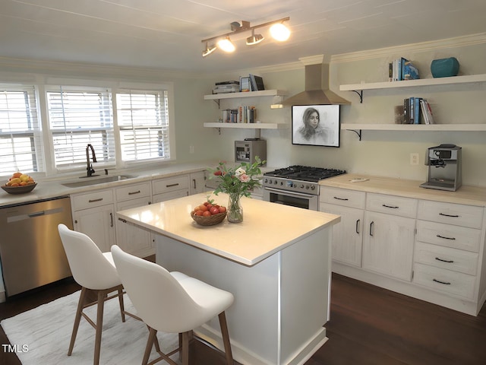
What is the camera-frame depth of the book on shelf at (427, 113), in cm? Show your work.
Edge pixels: (425, 99), (428, 124)
True size across the line of sight: about 23.2 cm
Size in the image = sqrt((428 - 425)^2 + (124 - 99)^2) = 25 px
Focal length: about 350 px
Distance = focal length * true size / size in the image = 350 * 23.2 / 25 = 324.8 cm
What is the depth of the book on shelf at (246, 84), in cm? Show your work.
Edge pixels: (245, 76), (245, 92)
True size across the line of sight: about 20.2 cm
Size in the image = 92 - 76 = 16 px
Distance = focal length * true size / size in the image = 350 * 20.2 / 16 = 441.9 cm
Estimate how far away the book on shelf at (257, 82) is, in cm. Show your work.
Edge pixels: (254, 75), (254, 91)
True size across the line of sight: about 20.6 cm
Size in the image = 91 - 75 = 16 px
Distance = focal length * true size / size in the image = 350 * 20.6 / 16 = 450.6 cm
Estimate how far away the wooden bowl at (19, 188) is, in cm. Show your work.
Edge pixels: (1, 187), (37, 184)
True size across the line of sight: about 33.4 cm
Size in the image = sqrt((37 - 1)^2 + (187 - 184)^2) = 36 px
Distance = focal length * true size / size in the image = 350 * 33.4 / 36 = 324.7 cm
